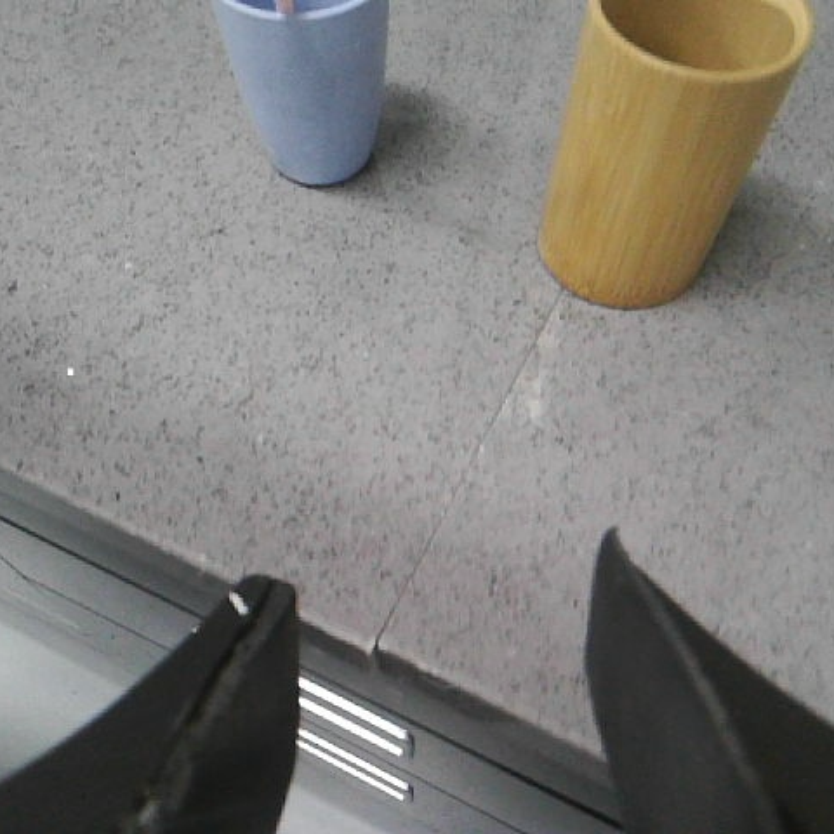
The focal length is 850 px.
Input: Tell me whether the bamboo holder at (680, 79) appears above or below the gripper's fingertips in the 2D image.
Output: above
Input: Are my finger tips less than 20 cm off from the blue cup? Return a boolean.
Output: false
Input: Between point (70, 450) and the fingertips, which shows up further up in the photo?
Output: point (70, 450)
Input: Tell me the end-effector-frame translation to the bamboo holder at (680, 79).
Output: 8.3 cm to the right, then 6.9 cm up, then 21.3 cm forward
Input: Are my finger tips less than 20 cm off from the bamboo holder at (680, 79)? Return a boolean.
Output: false
